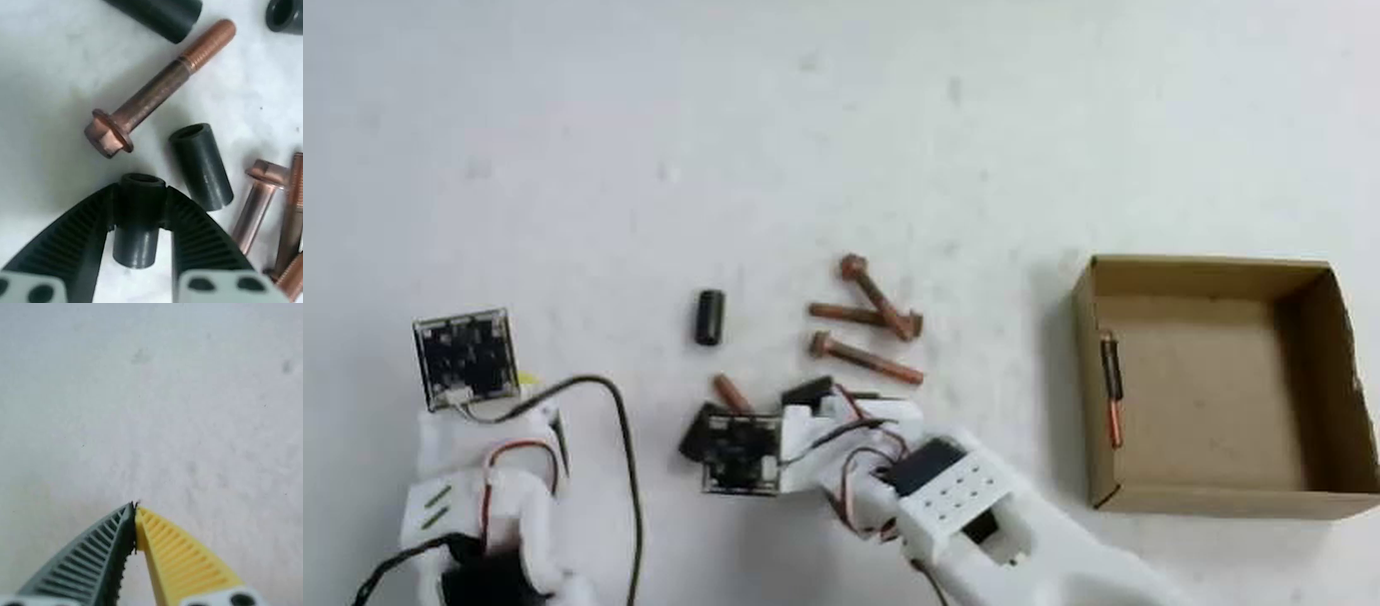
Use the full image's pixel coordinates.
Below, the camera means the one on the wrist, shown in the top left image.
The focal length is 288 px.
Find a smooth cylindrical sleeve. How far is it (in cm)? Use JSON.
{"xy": [140, 216], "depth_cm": 11.7}
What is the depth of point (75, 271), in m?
0.084
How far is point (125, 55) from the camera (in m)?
0.118
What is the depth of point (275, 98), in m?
0.147
